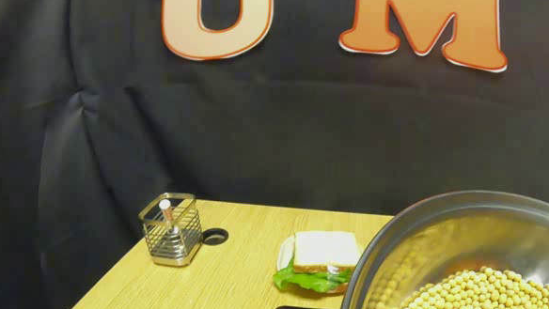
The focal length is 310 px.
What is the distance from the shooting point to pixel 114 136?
709 mm

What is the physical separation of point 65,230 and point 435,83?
0.911 m

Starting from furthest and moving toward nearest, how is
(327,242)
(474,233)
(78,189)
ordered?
1. (78,189)
2. (327,242)
3. (474,233)

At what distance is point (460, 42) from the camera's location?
48.0 cm

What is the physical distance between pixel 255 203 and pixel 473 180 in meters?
0.540

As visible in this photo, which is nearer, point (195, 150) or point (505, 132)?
point (505, 132)

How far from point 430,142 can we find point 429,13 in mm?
312

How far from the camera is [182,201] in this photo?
0.519m

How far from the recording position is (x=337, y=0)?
0.516 m

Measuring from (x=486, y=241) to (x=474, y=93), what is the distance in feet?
1.516

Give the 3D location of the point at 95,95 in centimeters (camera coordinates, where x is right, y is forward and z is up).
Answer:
(-46.2, 67.2, 19.3)

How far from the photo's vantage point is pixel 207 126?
713 millimetres

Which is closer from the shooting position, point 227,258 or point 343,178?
point 227,258

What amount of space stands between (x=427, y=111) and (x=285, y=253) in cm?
42.5

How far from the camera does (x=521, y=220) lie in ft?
0.586

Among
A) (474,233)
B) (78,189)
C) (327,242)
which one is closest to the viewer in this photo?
(474,233)

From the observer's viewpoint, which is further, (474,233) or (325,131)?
(325,131)

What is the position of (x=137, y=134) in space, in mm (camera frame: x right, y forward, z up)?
(-365, 750, 71)

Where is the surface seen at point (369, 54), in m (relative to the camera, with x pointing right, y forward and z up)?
(0.181, 0.544, 0.231)

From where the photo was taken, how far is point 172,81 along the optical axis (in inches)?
26.93

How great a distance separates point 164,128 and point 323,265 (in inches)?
22.18

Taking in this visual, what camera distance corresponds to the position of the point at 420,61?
20.53 inches

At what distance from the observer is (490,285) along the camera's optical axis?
6.52 inches
